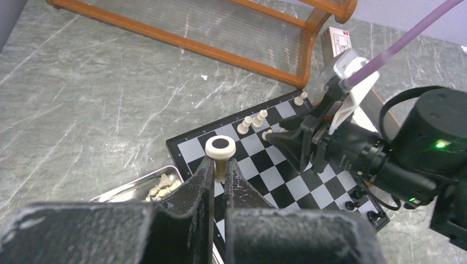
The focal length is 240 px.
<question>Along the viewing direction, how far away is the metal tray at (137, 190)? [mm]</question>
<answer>About 337mm</answer>
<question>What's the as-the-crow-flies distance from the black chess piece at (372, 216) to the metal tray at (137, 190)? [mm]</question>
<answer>About 375mm</answer>
